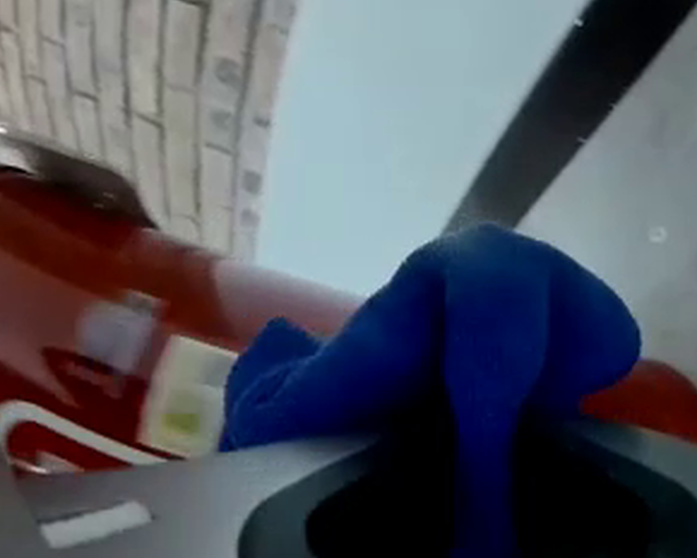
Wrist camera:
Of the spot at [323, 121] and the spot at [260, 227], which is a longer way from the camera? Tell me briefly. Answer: Looks like the spot at [260, 227].
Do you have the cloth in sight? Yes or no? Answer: yes
